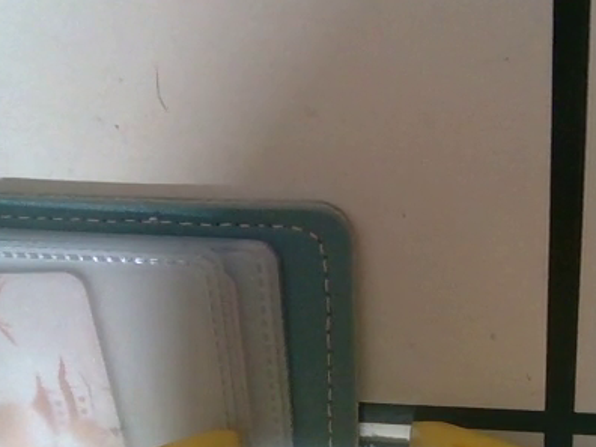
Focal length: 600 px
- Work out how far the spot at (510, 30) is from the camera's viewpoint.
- Estimated at 6.8 centimeters.
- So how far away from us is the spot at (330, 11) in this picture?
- It's roughly 7.2 centimeters from the lens.
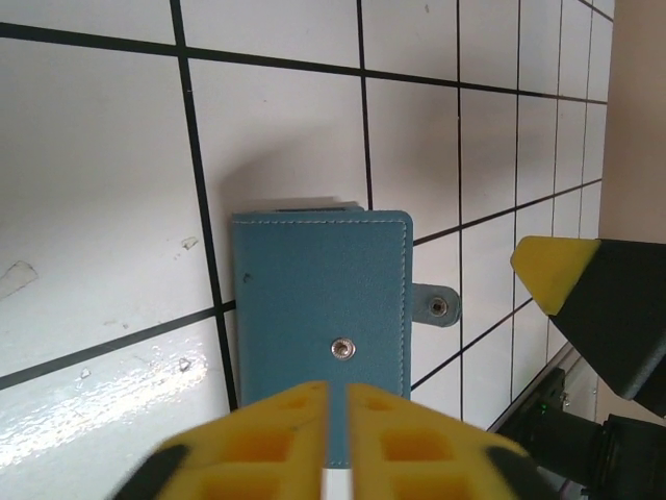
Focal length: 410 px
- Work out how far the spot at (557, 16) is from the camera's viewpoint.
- Estimated at 39.3 centimeters.
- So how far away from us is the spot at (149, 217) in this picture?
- It's roughly 14.8 centimeters from the lens.
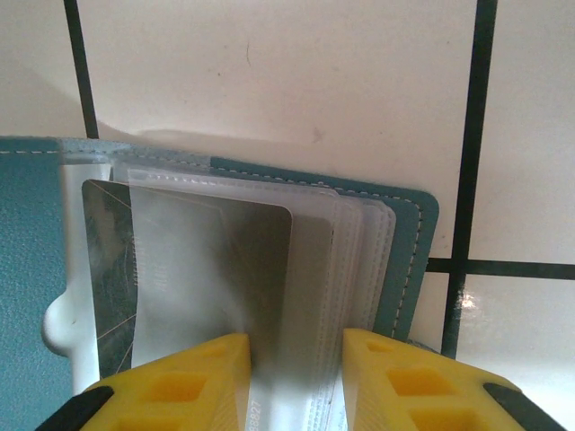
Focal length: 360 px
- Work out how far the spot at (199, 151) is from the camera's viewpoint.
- Estimated at 9.5 centimeters.
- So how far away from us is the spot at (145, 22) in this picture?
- It's roughly 8.9 centimeters from the lens.
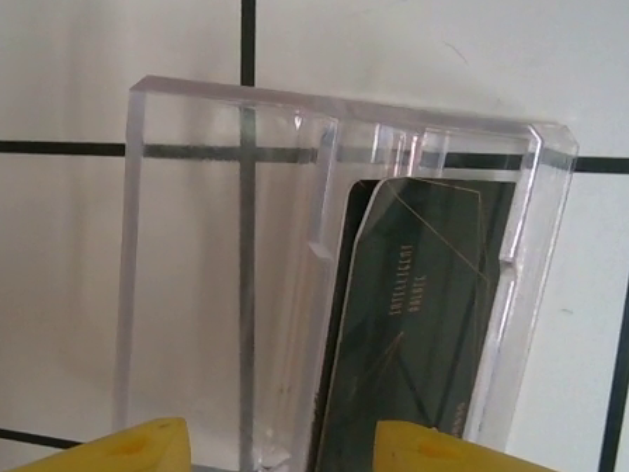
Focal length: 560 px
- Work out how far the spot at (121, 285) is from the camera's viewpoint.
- Estimated at 16.6 centimeters.
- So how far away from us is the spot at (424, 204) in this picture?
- It's roughly 10.6 centimeters from the lens.
